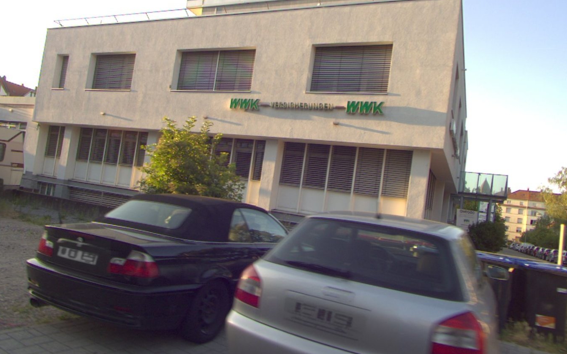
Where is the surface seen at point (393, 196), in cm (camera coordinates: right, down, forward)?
(377, 66, 1433)

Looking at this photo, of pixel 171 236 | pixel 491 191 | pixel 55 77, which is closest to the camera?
pixel 171 236

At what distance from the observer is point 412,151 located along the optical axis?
1421 cm

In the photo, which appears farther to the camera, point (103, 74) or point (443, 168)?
point (103, 74)

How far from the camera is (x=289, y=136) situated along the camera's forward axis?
15.3 m

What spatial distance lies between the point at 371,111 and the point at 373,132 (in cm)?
69

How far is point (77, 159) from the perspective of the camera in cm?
2104

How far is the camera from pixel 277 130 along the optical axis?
1554cm

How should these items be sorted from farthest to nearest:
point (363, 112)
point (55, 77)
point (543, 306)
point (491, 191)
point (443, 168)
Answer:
point (491, 191)
point (55, 77)
point (443, 168)
point (363, 112)
point (543, 306)

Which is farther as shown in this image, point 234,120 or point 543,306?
point 234,120

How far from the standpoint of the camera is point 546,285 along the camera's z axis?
5890 mm

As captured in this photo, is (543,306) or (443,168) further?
(443,168)

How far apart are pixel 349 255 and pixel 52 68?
22.6 metres

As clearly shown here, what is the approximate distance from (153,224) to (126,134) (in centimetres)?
1712

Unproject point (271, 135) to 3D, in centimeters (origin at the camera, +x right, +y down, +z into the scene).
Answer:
(-44, -149, 1562)

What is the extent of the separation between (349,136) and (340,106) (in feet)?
3.70

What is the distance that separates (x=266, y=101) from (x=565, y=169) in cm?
6607

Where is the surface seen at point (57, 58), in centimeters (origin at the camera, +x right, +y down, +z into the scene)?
(-1153, -580, 2130)

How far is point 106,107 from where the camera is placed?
763 inches

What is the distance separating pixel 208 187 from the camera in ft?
31.7

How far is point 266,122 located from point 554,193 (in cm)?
6684

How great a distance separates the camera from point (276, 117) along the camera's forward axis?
51.2 ft

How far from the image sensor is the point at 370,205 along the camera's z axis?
14751 mm
